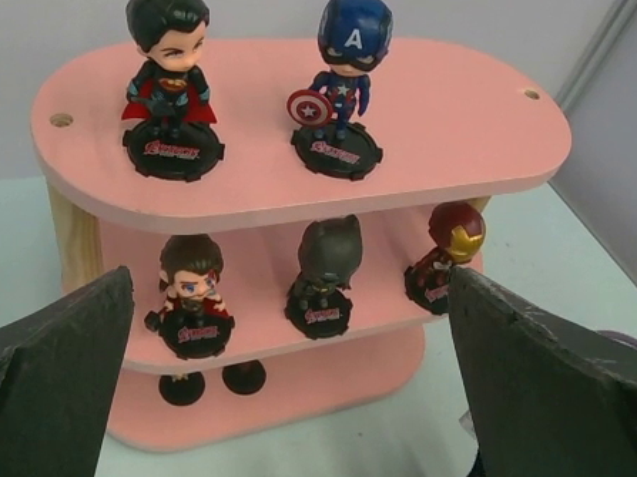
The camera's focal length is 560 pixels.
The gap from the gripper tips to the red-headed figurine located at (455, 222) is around 0.327 metres.
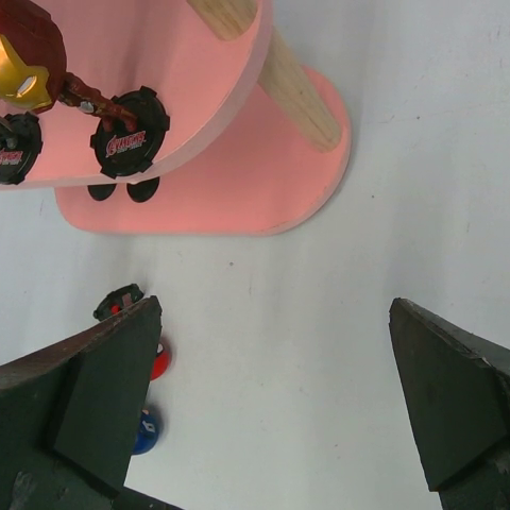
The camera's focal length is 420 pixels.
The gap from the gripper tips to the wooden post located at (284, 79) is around 0.187 metres.
